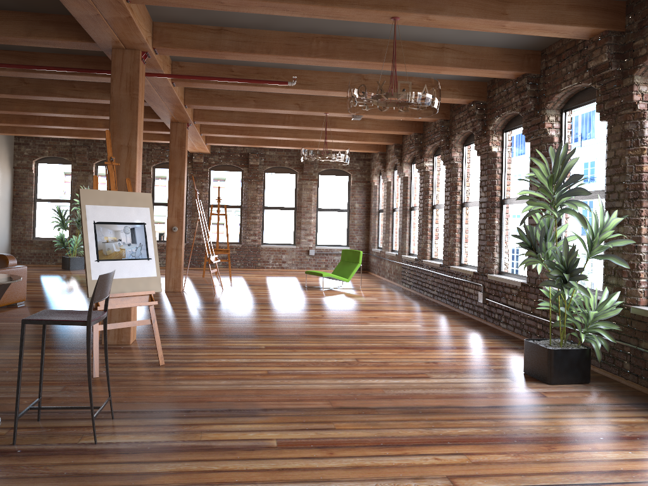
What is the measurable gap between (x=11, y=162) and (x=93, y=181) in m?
11.0

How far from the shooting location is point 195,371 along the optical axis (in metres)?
4.88

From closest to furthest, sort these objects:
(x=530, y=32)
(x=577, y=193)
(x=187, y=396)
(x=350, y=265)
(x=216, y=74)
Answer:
1. (x=187, y=396)
2. (x=577, y=193)
3. (x=530, y=32)
4. (x=216, y=74)
5. (x=350, y=265)

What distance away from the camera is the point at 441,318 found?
8109 mm

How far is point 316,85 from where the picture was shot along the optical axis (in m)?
7.59

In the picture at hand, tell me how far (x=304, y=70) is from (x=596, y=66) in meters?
3.72

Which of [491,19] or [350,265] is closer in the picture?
[491,19]

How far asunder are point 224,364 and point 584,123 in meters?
4.46

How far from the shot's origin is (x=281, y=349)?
19.1ft

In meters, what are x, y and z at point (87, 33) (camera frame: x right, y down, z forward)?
(-2.44, -1.89, 5.79)

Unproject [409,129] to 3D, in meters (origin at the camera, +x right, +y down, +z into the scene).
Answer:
(1.65, -1.69, 10.78)

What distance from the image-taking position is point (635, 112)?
495 centimetres

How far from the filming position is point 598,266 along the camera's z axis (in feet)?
18.5

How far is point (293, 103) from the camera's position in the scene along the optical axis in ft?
29.6

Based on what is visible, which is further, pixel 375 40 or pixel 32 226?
pixel 32 226

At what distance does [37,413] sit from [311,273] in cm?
770

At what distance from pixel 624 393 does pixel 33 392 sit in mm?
4660

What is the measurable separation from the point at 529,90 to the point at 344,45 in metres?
2.20

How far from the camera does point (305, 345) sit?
6042 millimetres

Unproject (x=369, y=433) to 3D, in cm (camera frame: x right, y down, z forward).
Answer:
(29, 137, 356)

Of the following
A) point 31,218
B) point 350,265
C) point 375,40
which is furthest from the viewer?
point 31,218

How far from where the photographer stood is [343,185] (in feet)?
51.5
